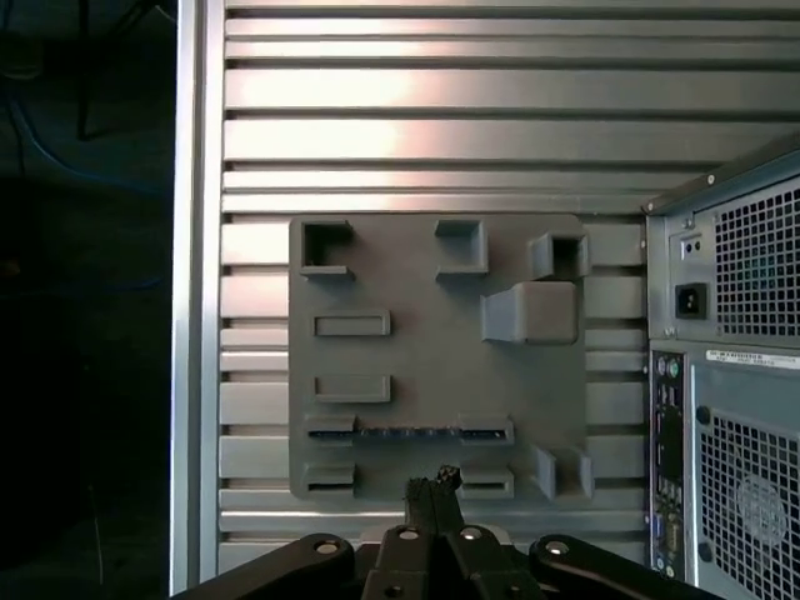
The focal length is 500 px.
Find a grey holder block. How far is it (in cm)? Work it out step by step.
Position in the image: (538, 311)
Opposite edges: (530, 283), (530, 343)
Size in the image = 343 - 283 = 60 px
True size: about 2.7 cm
Distance = focal length * true size / size in the image = 500 * 2.7 / 60 = 22.5 cm
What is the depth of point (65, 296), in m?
1.18
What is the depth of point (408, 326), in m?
0.36
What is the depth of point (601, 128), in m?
0.38
